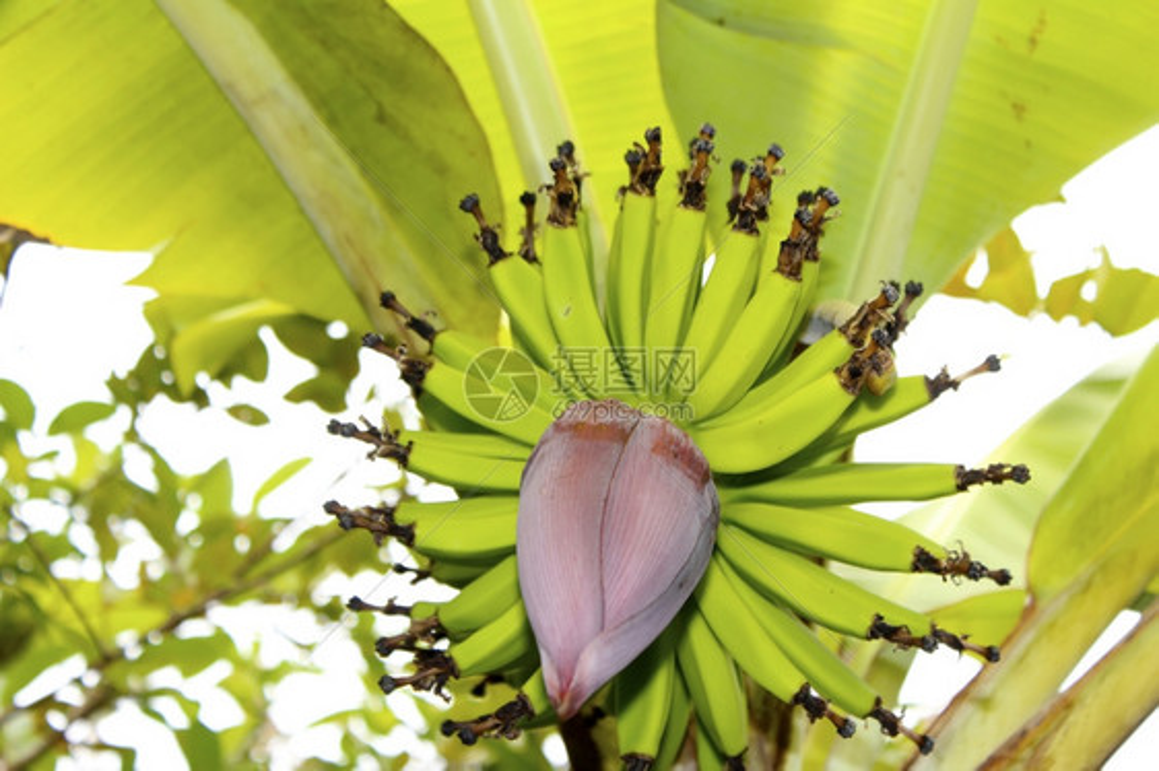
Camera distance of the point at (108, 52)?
around 1.184 meters

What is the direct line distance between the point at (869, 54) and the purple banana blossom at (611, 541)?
around 0.484 meters

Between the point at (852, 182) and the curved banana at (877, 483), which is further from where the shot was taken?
the point at (852, 182)

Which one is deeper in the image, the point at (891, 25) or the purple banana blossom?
the point at (891, 25)

